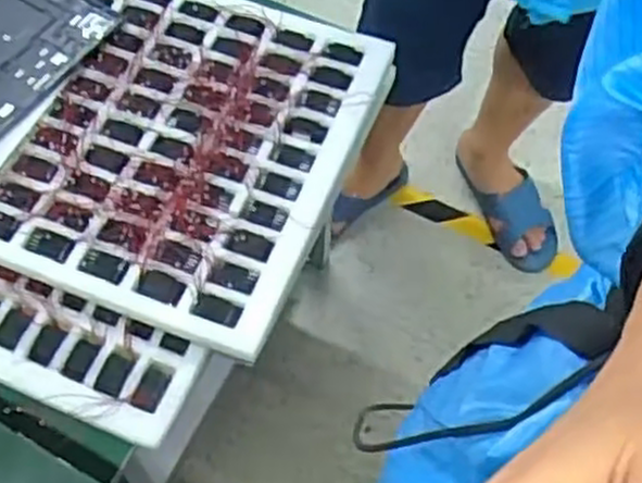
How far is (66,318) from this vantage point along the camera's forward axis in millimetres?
764

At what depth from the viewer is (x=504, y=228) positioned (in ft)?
4.66

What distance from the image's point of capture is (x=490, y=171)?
4.754ft

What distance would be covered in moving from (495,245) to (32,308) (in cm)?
86.0

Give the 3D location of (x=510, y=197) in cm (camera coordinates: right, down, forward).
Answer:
(31.9, -7.5, 143.5)

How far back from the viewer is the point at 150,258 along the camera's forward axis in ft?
2.50

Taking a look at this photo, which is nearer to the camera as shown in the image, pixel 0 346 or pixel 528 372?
pixel 528 372

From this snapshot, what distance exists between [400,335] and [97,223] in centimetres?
69.4

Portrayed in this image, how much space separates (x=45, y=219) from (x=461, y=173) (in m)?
0.89

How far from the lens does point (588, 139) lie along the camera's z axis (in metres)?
0.30

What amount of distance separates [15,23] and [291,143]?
0.33m

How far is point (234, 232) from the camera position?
0.78 meters

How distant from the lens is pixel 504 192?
1440 mm

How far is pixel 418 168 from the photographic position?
1.50m

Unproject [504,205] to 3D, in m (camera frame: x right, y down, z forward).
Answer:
(0.309, -0.062, 1.434)

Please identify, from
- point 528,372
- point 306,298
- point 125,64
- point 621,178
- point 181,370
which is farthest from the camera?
point 306,298

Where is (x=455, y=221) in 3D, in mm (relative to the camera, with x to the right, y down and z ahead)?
(231, -35, 1458)

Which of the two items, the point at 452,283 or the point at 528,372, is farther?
the point at 452,283

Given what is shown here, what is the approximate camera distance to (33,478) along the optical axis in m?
0.51

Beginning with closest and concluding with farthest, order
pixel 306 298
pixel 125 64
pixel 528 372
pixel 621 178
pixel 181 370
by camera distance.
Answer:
pixel 621 178 < pixel 528 372 < pixel 181 370 < pixel 125 64 < pixel 306 298

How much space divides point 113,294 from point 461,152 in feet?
2.91

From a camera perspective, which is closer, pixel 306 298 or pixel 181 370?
pixel 181 370

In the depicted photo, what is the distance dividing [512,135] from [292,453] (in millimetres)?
600
